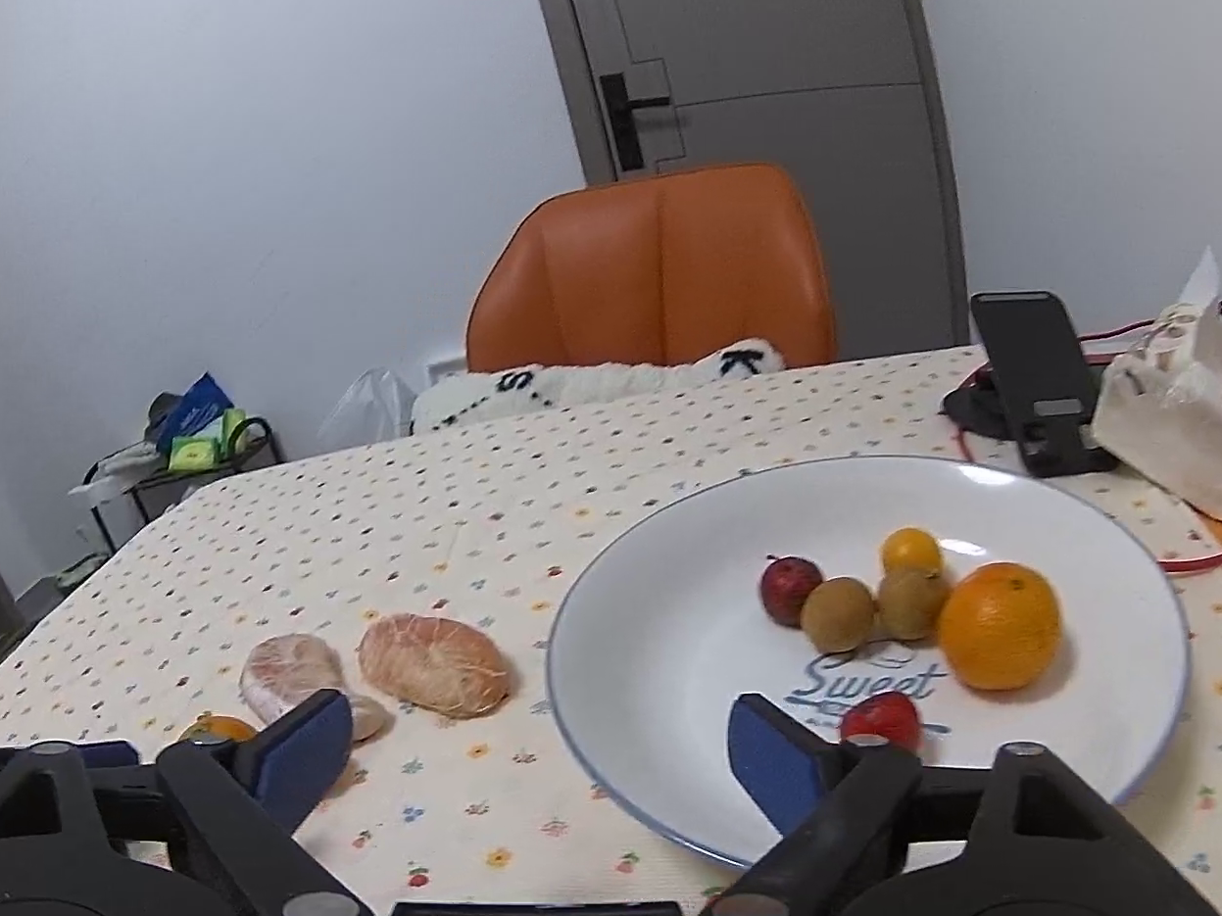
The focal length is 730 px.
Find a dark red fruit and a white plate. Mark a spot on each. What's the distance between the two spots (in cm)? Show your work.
Dark red fruit: pixel (789, 588), depth ≈ 24.8 cm
White plate: pixel (645, 625), depth ≈ 25.6 cm
Offset in the image plane ≈ 5.3 cm
Depth offset = 25.6 - 24.8 = 0.8 cm
Total distance = sqrt(offset in the image plane^2 + depth offset^2) = sqrt(5.3^2 + 0.8^2) = 5.4 cm
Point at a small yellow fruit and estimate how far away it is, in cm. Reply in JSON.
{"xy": [911, 552], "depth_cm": 23.9}
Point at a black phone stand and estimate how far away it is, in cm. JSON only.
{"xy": [1042, 380], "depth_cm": 31.8}
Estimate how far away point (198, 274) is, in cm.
178.7
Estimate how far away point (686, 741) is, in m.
0.22
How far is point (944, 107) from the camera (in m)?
1.30
